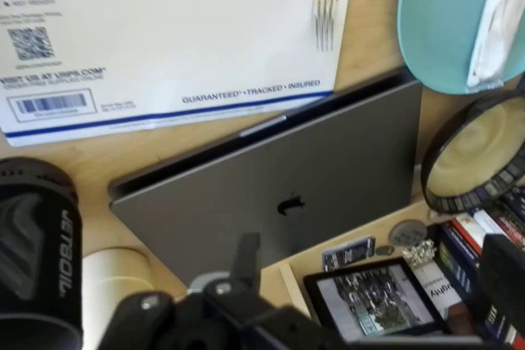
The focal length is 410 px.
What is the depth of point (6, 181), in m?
0.354
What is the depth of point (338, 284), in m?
0.674
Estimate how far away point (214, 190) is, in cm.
47.4
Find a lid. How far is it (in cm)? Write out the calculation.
Pixel: (273, 178)
Edges: (143, 242), (417, 132)
Apparent size = √((417 - 143)² + (242 - 132)²) = 295 px
Actual size ≈ 36.8 cm
Distance = focal length × actual size / apparent size = 410 × 36.8 / 295 = 51.1 cm
